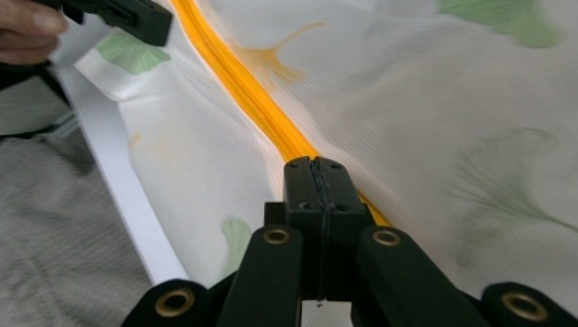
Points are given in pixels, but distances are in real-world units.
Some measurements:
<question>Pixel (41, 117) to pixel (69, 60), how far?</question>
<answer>73 mm</answer>
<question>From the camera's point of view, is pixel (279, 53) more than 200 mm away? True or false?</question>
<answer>True</answer>
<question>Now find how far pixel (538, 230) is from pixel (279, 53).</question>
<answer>196 mm</answer>
